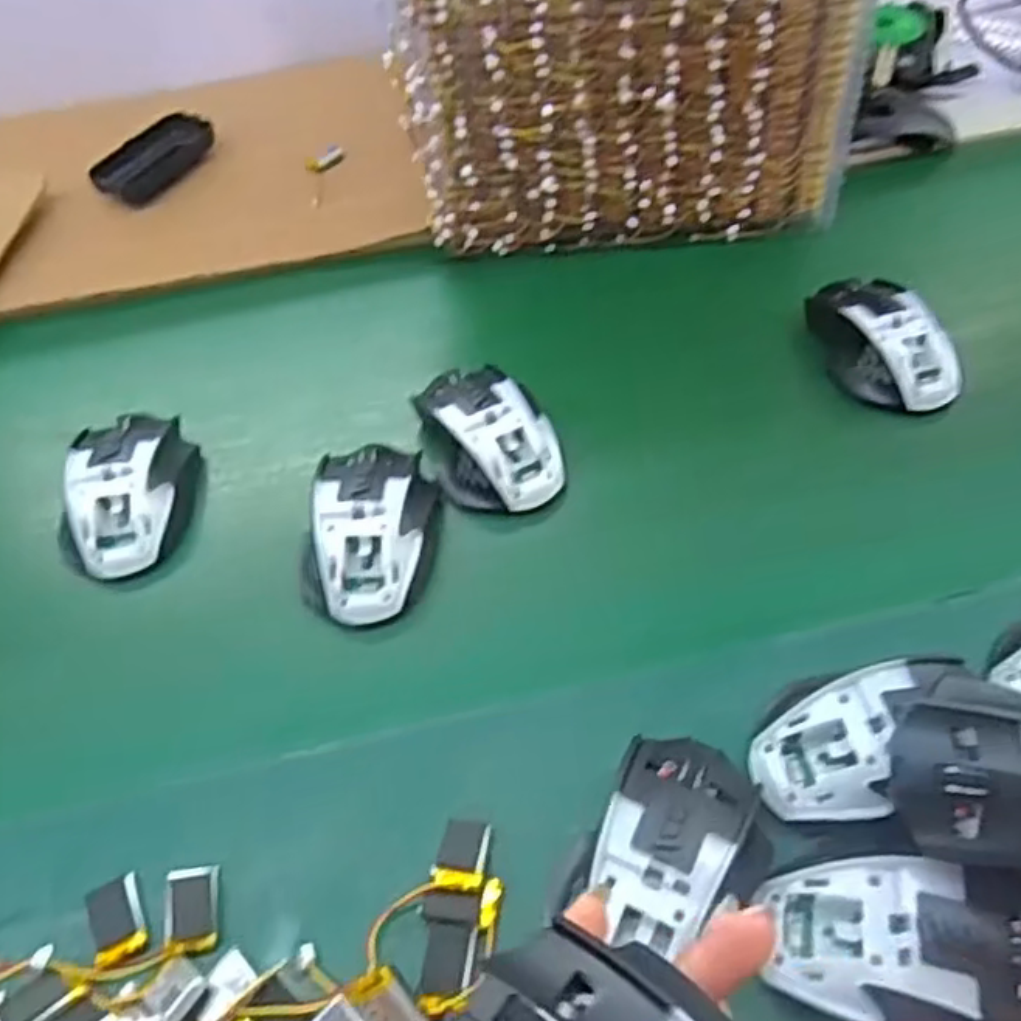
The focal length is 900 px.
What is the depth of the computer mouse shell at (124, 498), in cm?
53.7
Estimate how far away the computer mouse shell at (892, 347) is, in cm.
58.9
